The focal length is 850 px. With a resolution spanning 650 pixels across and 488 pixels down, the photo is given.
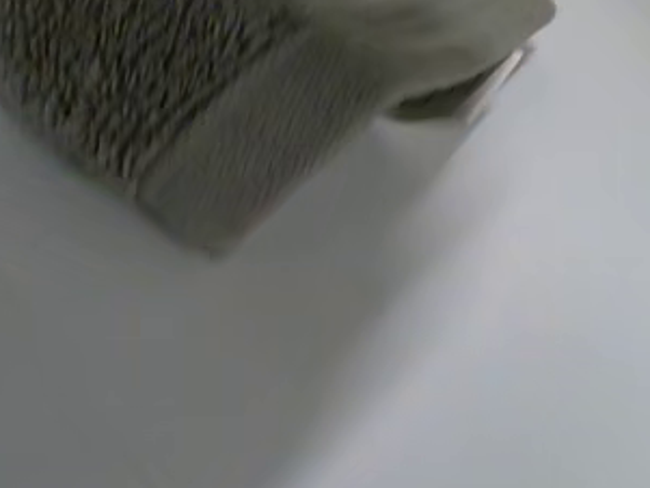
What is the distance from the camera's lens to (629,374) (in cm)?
34.8

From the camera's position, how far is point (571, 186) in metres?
0.38

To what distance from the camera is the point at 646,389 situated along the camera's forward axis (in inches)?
13.75

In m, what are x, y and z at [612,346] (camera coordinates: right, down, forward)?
(0.110, 0.039, 0.350)

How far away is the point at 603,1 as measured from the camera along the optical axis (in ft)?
1.56

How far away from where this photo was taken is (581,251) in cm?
36.6

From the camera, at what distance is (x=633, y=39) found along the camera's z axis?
18.47 inches

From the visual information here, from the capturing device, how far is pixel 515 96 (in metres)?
0.39

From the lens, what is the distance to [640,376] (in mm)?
350

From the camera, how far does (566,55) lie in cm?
42.8
